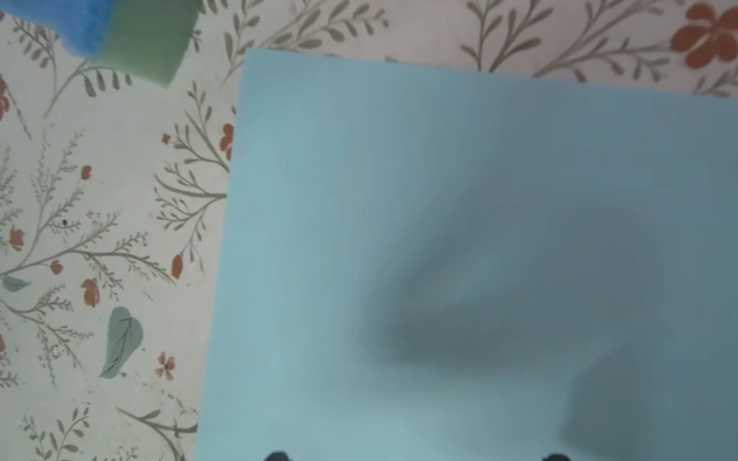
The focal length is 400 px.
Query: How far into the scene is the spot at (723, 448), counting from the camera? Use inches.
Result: About 3.2 in.
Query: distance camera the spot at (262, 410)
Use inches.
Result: About 5.7 in from the camera.
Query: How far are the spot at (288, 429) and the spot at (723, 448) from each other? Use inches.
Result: I get 4.9 in.
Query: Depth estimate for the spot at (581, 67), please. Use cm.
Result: 9.5 cm or so.
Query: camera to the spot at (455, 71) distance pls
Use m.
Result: Roughly 0.110 m.
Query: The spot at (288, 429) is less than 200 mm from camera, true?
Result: yep
